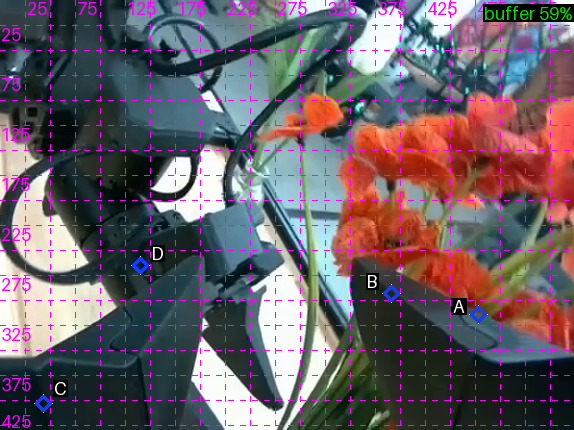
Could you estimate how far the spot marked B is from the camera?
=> Maybe 8.5cm.
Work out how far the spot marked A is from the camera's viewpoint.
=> I'd say 7.5cm.
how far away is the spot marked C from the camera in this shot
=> Somewhere near 3.4cm.
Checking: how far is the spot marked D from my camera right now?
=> 22.6cm, roughly.
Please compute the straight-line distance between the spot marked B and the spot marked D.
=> Best guess: 17.9cm.
